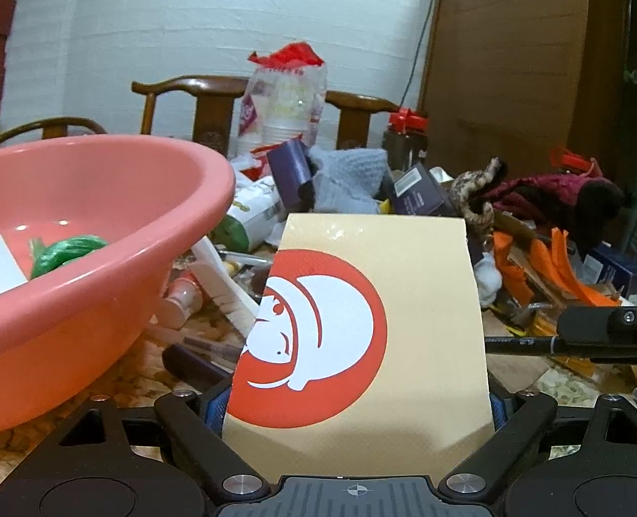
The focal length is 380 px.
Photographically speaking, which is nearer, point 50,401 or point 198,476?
point 198,476

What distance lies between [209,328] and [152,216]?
10.7 centimetres

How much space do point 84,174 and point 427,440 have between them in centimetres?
36.4

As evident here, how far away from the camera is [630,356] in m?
0.129

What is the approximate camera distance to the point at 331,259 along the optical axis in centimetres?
13.7

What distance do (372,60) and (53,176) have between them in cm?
131.9

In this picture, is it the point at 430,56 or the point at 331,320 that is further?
the point at 430,56

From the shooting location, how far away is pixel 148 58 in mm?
1146

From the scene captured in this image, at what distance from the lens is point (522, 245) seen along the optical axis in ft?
0.942

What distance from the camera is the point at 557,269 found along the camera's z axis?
0.253 meters

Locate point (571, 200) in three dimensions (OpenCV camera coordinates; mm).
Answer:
(205, -51, 261)

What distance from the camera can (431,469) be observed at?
92 mm

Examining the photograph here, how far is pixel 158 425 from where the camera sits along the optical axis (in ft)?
0.277

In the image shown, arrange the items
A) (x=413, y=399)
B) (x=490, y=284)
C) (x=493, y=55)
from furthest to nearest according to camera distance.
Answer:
(x=493, y=55), (x=490, y=284), (x=413, y=399)

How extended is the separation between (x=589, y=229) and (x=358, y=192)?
205 mm

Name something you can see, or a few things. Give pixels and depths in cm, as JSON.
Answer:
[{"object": "pink basin", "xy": [85, 263], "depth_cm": 10.7}, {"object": "tan box", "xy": [365, 324], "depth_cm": 12.0}]

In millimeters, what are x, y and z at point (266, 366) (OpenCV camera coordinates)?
(-17, 33, 114)

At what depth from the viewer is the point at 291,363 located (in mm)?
114
